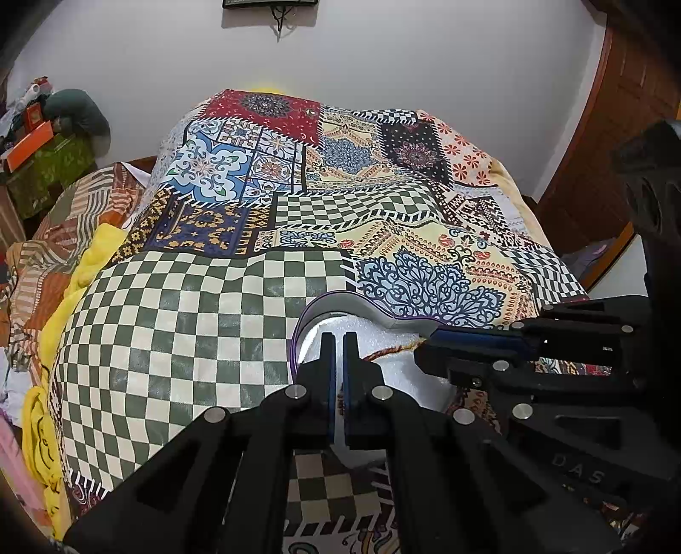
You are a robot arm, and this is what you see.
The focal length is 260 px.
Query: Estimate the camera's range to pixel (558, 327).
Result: around 3.7 inches
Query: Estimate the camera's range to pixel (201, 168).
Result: around 11.8 inches
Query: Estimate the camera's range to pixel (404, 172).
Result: around 15.7 inches
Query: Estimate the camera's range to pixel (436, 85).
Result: around 40.4 inches
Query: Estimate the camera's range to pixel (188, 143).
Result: around 11.8 inches
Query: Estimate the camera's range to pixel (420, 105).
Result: around 44.2 inches
